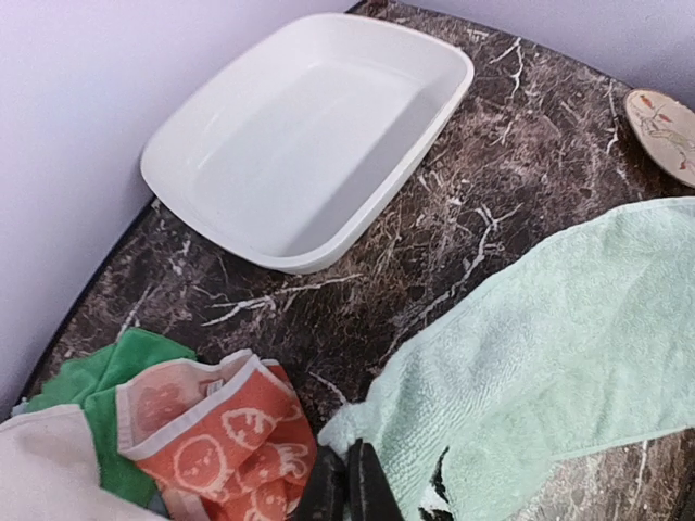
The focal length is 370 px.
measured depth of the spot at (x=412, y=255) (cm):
37
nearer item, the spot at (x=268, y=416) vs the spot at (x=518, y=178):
spot at (x=268, y=416)
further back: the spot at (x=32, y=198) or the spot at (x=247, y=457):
spot at (x=32, y=198)
